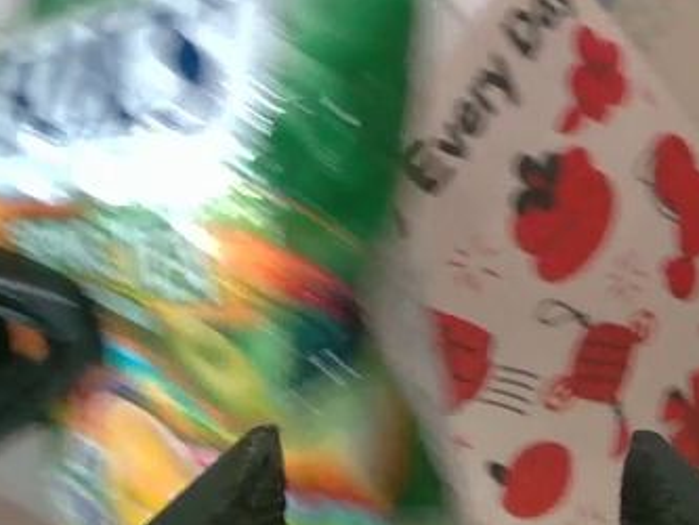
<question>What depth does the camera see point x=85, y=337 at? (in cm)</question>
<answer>Roughly 16.1 cm.</answer>
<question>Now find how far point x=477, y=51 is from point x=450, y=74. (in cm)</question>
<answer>Roughly 1.6 cm.</answer>
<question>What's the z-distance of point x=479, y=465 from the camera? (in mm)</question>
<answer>Roughly 349 mm.</answer>
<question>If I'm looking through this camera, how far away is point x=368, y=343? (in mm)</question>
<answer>Roughly 110 mm.</answer>
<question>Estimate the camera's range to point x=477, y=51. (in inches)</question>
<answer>Roughly 12.0 in.</answer>
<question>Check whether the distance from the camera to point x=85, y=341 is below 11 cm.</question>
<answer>No.</answer>
